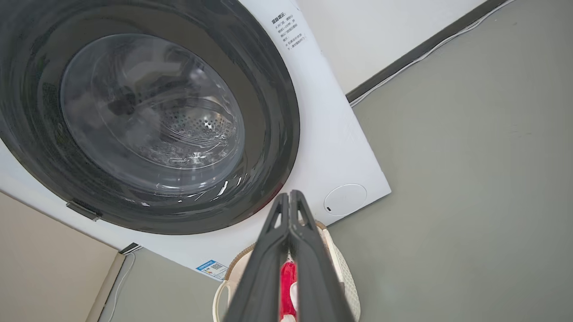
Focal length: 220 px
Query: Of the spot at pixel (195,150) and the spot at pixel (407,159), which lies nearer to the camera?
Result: the spot at pixel (195,150)
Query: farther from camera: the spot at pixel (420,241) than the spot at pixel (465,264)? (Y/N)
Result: Y
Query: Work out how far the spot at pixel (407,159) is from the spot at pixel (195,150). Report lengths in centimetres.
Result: 53 cm
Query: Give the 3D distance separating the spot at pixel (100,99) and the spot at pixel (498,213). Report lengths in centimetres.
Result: 74 cm
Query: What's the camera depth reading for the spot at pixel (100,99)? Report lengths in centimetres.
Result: 36 cm
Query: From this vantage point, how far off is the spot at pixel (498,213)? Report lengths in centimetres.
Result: 40 cm
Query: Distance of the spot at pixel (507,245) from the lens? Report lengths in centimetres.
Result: 36 cm
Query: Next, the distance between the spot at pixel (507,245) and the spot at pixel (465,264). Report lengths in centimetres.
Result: 8 cm
